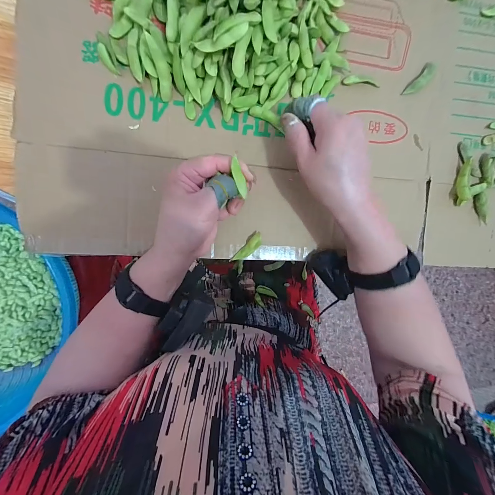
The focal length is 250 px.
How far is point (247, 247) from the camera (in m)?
0.30
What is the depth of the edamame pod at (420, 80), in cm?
33.2
